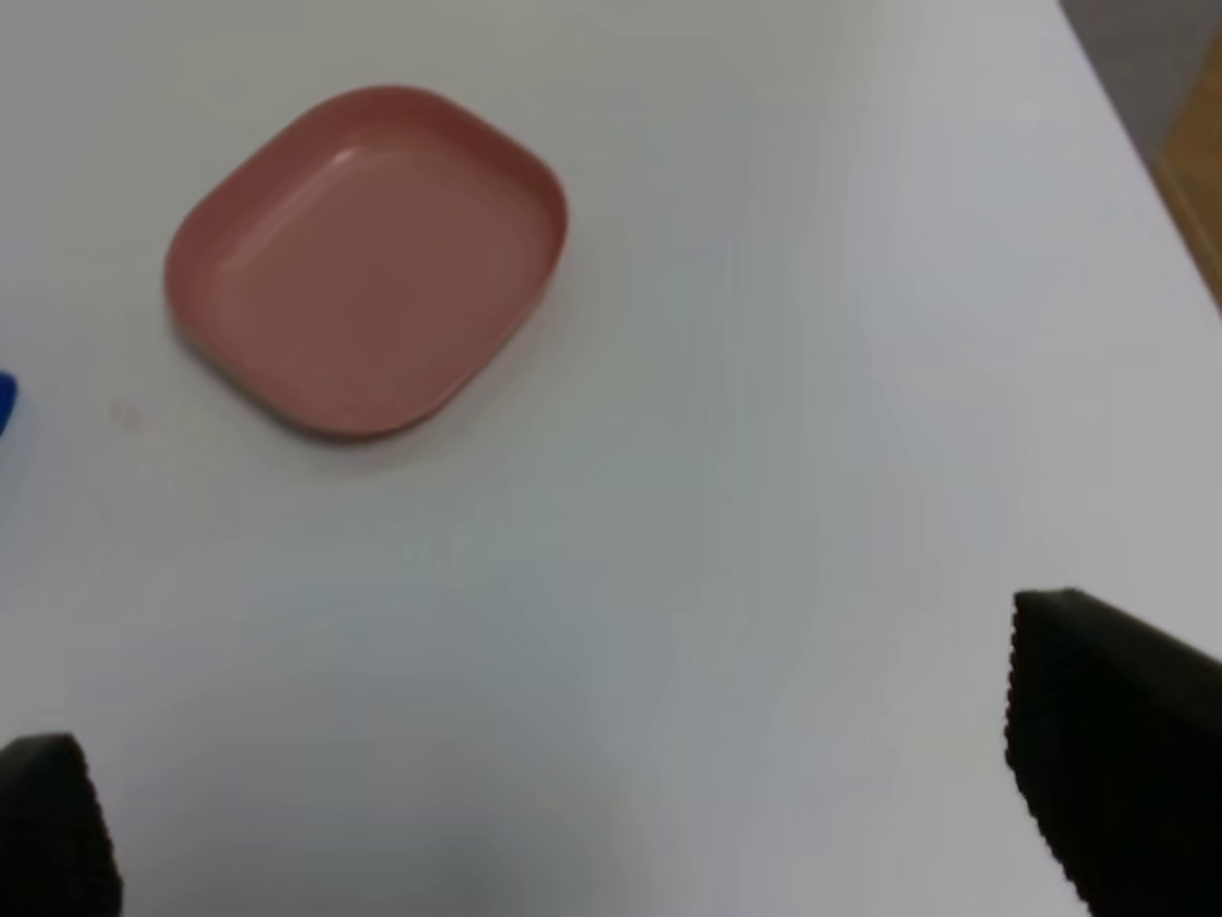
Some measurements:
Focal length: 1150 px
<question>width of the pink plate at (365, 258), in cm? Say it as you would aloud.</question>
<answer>Fifteen centimetres</answer>
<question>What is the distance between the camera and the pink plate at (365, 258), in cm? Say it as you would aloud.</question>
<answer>Forty-five centimetres</answer>
